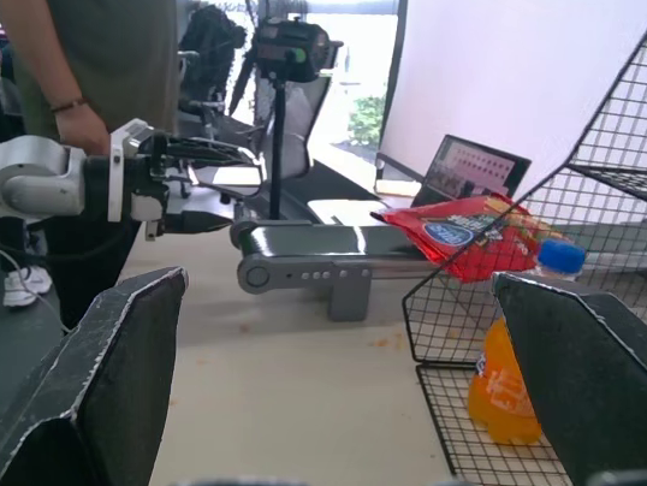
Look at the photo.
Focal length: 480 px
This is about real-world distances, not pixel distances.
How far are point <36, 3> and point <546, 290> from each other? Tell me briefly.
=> roughly 96.7 centimetres
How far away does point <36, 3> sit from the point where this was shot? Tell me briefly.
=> Approximately 77.5 centimetres.
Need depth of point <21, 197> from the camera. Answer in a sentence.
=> It's about 35.9 centimetres away.
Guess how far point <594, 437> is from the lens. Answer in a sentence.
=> Point <594, 437> sits about 7.5 centimetres away.
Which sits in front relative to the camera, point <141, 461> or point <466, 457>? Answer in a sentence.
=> It's point <141, 461>.
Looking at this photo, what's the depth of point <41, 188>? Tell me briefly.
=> Somewhere near 36.1 centimetres.
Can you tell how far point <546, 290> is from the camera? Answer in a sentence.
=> That's 8.7 centimetres.
